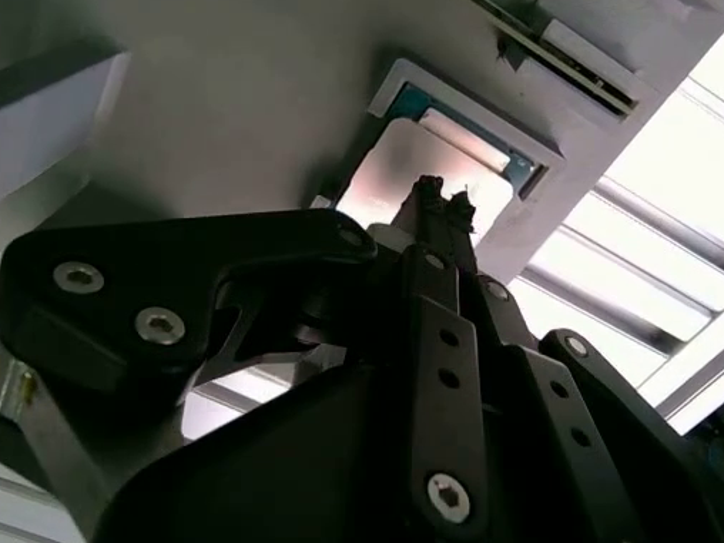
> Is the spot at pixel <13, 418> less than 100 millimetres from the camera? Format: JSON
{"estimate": true}
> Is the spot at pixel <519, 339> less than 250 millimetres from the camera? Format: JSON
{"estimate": true}
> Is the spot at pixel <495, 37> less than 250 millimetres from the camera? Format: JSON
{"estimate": true}
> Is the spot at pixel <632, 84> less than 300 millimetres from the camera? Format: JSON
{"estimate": true}
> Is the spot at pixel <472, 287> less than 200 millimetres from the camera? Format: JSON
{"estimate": true}
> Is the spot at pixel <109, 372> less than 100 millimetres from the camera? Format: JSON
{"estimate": true}
